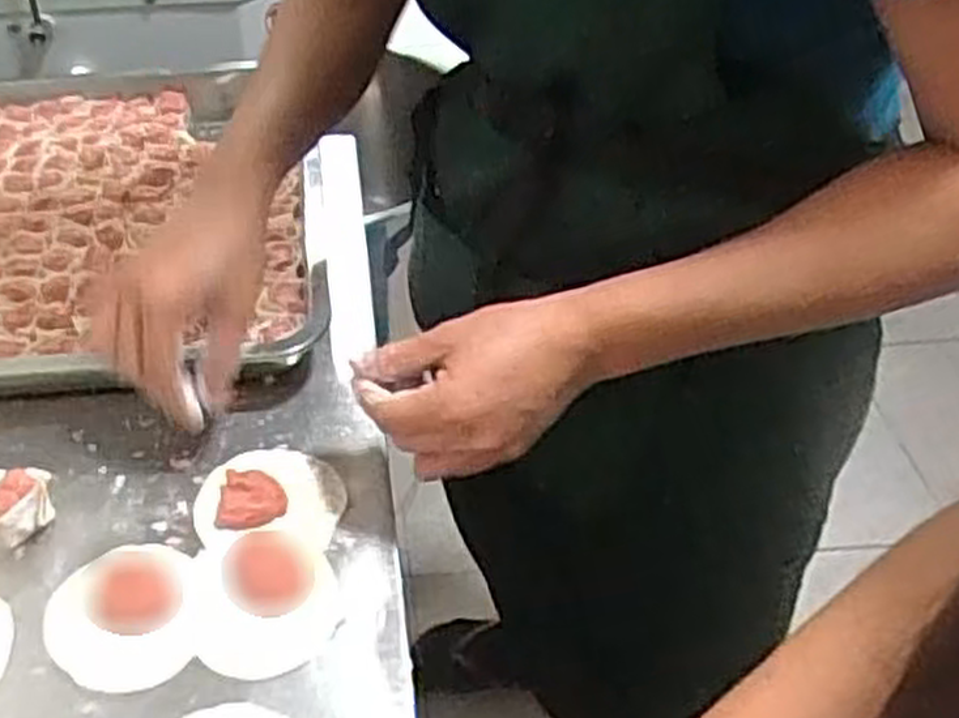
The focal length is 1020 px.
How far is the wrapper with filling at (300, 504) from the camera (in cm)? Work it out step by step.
Edges: (193, 501), (348, 503)
True size ≈ 9.1 cm
Size in pixels = √((348 - 193)² + (503 - 501)²) = 155 px
Depth = focal length · true size / size in pixels = 1020 · 9.1 / 155 = 59.9 cm
